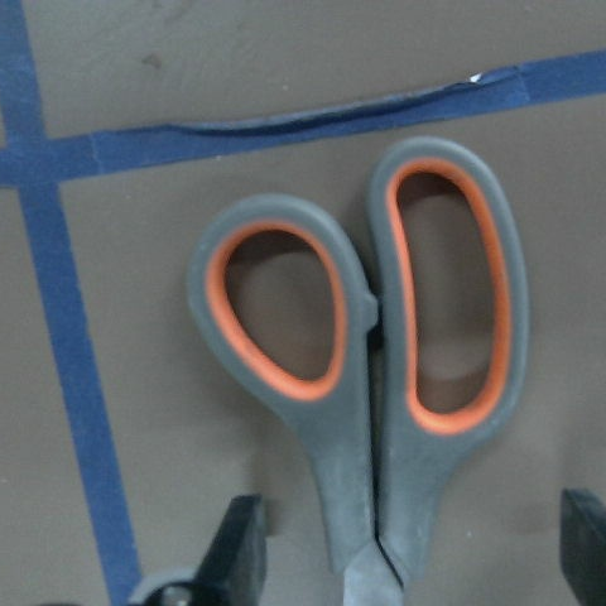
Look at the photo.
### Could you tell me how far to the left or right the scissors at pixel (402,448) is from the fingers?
left 3mm

